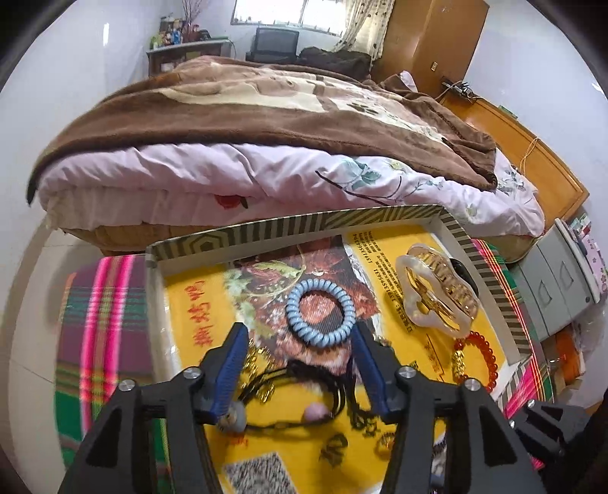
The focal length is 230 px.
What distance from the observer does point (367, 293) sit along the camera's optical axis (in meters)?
0.196

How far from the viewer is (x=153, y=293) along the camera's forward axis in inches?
5.45

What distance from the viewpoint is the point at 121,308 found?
0.147 meters

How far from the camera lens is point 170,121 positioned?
0.389m

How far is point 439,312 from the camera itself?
178mm

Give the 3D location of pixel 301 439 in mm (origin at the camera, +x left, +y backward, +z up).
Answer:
(0, -121, -113)

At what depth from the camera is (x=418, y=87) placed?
1308 millimetres

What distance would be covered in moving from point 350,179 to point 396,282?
284mm

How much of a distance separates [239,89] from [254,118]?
0.785 feet

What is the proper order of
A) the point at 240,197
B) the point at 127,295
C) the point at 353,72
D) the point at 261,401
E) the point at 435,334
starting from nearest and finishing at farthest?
the point at 261,401 < the point at 127,295 < the point at 435,334 < the point at 240,197 < the point at 353,72

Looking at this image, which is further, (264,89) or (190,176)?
(264,89)

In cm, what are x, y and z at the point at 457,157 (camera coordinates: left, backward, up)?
(-62.8, -71.0, 43.4)

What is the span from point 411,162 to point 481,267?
435 millimetres

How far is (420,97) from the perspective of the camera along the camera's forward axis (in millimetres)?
1184

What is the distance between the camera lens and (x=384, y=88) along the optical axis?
4.444 feet

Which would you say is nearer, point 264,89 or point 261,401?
point 261,401

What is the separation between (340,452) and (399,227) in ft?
0.777
